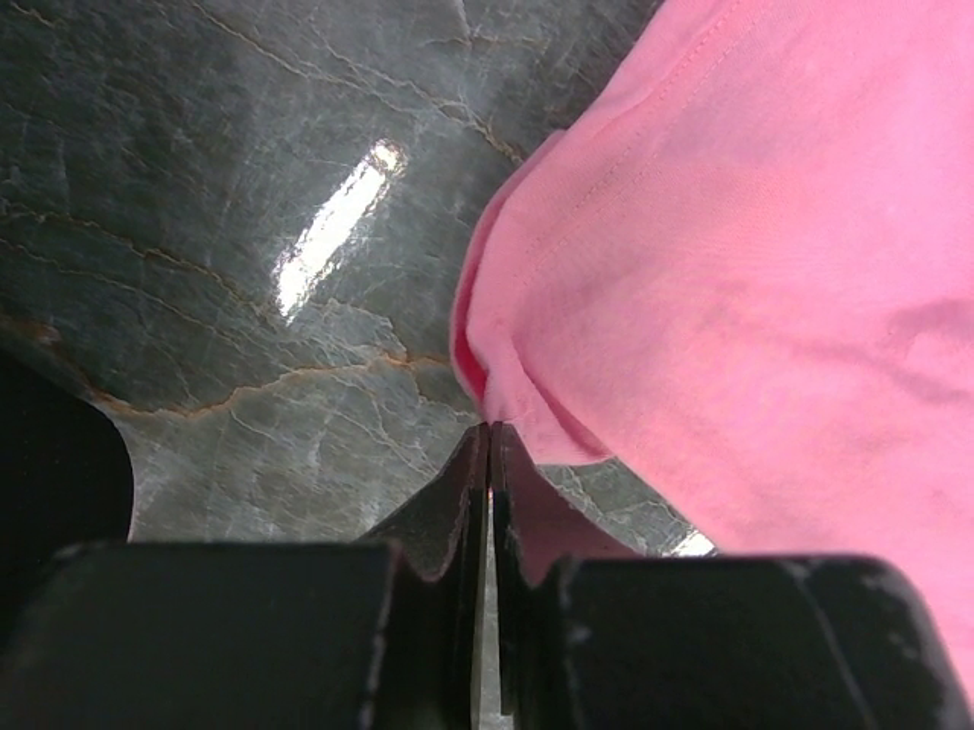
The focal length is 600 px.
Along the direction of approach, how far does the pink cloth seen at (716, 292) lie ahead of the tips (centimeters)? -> 4.2 centimeters
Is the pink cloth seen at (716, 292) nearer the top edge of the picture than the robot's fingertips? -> yes
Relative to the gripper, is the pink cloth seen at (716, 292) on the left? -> no
